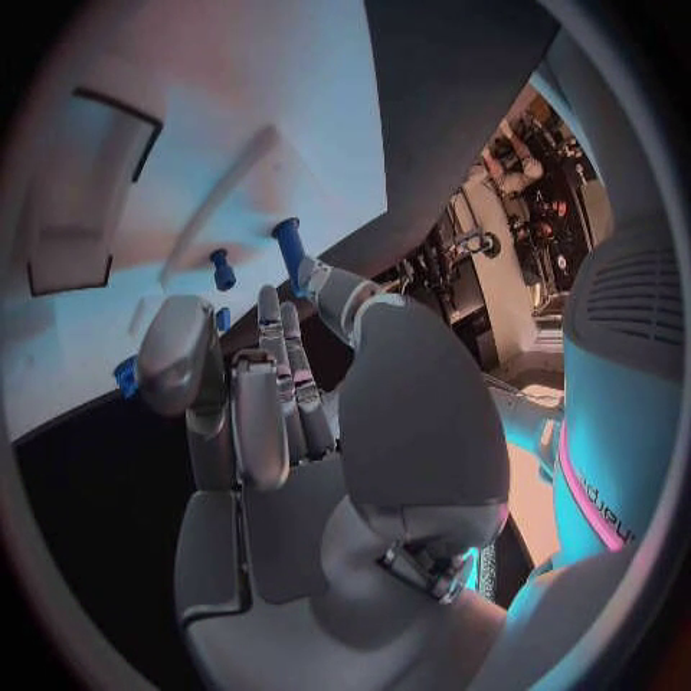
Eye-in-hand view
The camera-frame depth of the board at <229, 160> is 6.3 cm.
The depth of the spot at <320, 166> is 9.8 cm.
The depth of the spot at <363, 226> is 22.3 cm.
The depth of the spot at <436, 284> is 54.4 cm.
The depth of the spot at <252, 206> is 9.2 cm.
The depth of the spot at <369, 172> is 12.4 cm.
